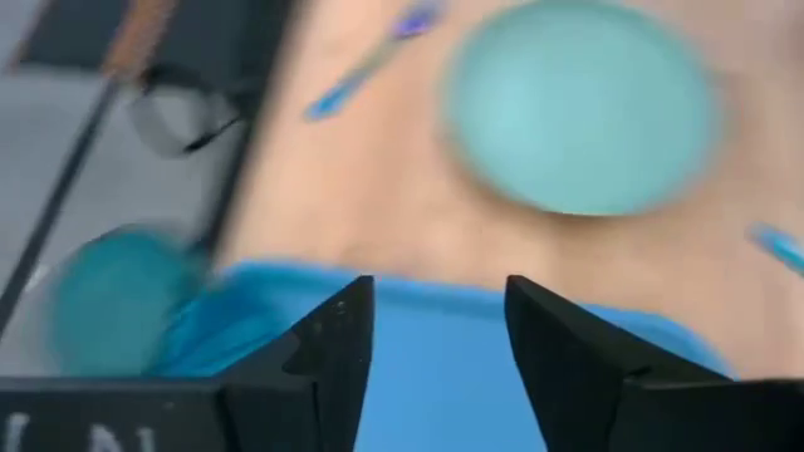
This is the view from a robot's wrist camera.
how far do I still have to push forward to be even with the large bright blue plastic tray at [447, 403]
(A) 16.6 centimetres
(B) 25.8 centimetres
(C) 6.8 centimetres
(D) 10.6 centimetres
A
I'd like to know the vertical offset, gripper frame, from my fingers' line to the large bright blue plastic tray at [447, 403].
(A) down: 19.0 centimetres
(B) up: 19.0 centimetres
A
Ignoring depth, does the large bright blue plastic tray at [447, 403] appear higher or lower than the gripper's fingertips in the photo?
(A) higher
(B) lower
B
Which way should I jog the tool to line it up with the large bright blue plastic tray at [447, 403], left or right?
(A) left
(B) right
B
